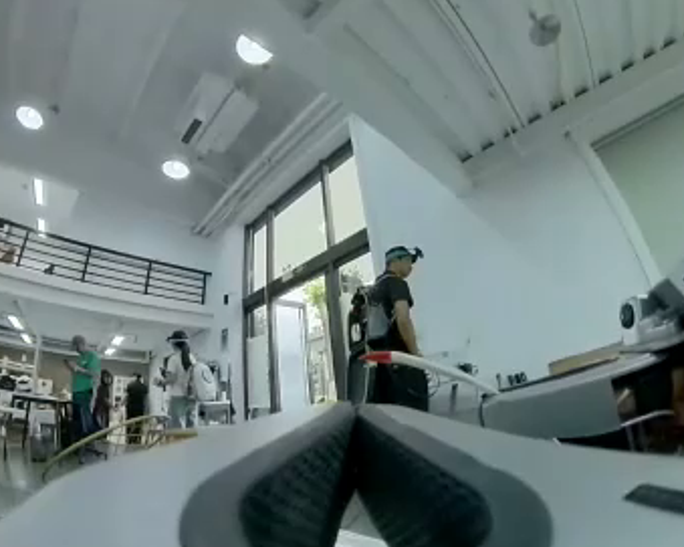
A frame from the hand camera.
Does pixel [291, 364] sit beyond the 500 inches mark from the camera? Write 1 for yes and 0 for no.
0

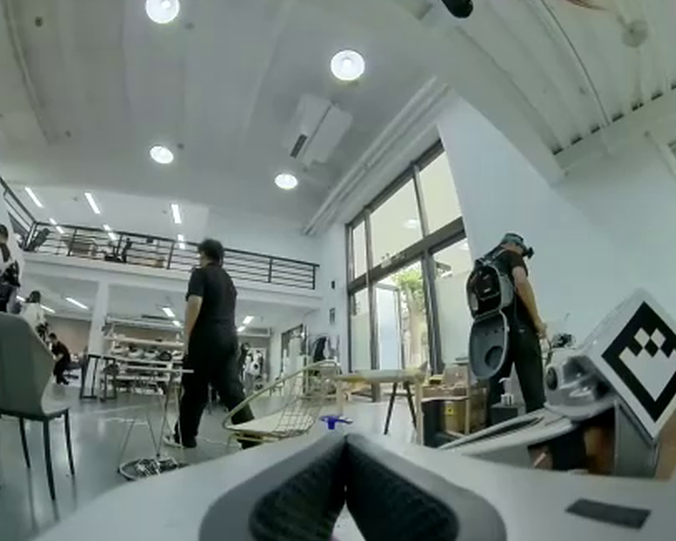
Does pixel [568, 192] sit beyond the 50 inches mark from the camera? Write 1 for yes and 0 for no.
1

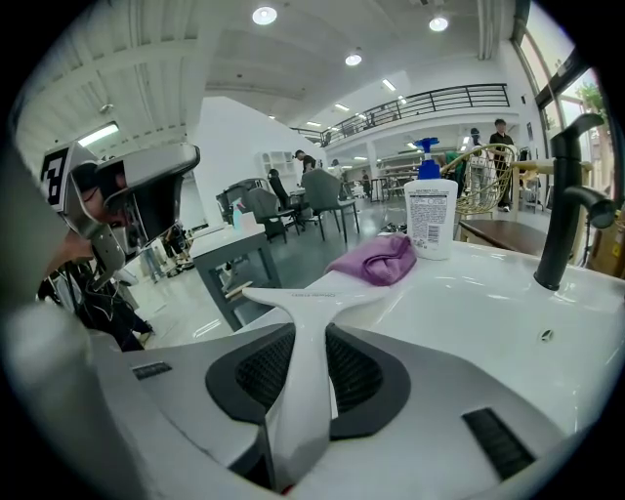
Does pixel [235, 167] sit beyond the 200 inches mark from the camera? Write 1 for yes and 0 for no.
0

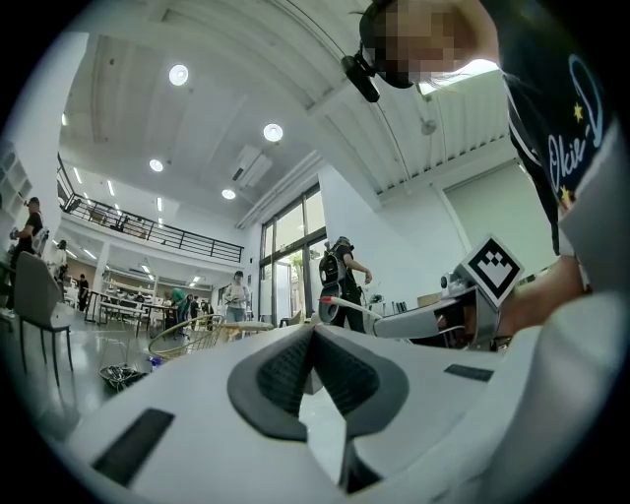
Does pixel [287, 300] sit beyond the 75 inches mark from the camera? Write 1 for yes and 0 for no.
1

